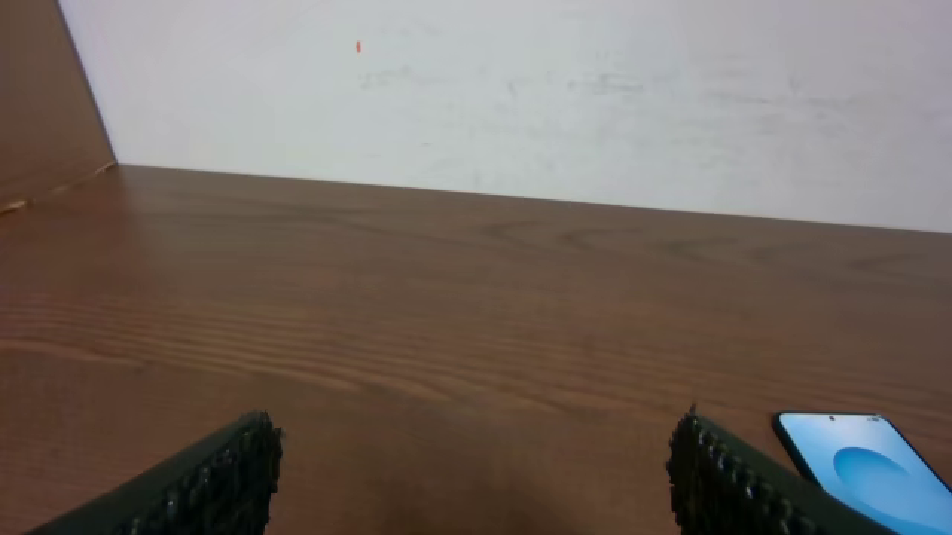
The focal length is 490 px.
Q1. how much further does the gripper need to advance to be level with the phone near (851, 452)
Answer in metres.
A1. Approximately 0.140 metres

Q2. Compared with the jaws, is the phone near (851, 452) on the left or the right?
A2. Right

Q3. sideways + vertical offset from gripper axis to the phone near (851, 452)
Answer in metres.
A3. Right by 0.224 metres / down by 0.155 metres

